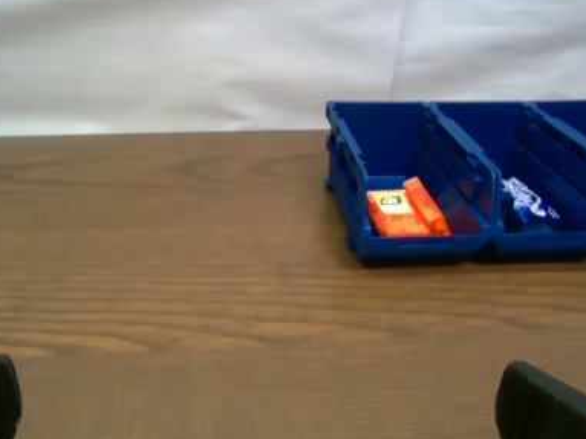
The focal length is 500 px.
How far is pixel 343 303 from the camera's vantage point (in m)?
0.364

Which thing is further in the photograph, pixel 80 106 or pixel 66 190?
pixel 80 106

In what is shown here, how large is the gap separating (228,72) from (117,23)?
13.7 centimetres

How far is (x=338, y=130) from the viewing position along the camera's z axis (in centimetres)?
42.2

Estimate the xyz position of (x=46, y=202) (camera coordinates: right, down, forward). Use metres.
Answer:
(-0.238, -0.016, 0.458)

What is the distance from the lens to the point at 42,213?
0.442m

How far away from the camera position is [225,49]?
0.559 metres

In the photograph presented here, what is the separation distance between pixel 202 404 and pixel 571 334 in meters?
0.250

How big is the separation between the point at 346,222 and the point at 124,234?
191 mm

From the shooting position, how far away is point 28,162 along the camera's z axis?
52.7 cm

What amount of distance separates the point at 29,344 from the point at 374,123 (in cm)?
35.2

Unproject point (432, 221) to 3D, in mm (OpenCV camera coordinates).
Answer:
(107, 1, 398)

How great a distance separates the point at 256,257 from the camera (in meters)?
0.406

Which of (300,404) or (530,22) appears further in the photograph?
(530,22)

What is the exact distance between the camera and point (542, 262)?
16.44 inches

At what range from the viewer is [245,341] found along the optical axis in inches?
12.92

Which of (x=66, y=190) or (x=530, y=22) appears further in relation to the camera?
(x=530, y=22)
